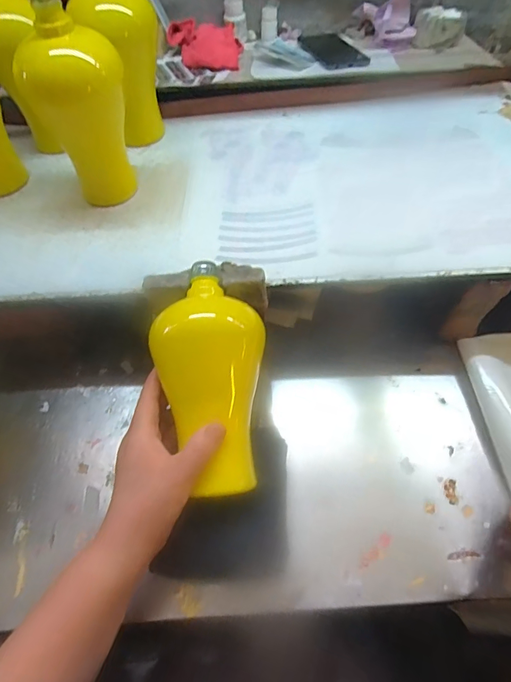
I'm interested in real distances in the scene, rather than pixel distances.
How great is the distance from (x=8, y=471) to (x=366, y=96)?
0.705m

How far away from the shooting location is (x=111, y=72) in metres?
0.432

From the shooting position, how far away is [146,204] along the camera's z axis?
52.1 centimetres

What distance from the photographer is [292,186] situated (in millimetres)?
527

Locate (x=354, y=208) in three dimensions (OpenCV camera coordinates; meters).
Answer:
(0.117, -0.156, 0.496)

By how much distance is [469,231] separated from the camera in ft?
1.507

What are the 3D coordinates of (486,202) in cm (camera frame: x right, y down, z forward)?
(26.8, -16.0, 48.7)

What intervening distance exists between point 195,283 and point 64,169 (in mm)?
330

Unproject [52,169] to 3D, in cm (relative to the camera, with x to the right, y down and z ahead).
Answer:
(-28.1, -23.7, 58.2)

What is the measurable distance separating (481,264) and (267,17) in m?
0.656

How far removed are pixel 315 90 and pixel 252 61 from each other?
12.9 centimetres

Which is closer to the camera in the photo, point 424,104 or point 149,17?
point 149,17

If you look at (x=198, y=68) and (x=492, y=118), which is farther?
(x=198, y=68)

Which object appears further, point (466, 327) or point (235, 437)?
point (466, 327)

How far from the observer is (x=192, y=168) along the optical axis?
55.7 cm

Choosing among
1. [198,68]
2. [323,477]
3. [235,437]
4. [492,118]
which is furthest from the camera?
[323,477]

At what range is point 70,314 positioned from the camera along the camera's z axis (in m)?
0.518

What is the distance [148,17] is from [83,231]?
0.270 metres

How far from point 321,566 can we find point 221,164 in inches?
19.30

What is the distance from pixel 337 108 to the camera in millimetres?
629

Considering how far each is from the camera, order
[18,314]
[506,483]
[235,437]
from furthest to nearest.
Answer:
[18,314]
[506,483]
[235,437]

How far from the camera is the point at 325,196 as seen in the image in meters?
0.514

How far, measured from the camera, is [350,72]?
26.37 inches
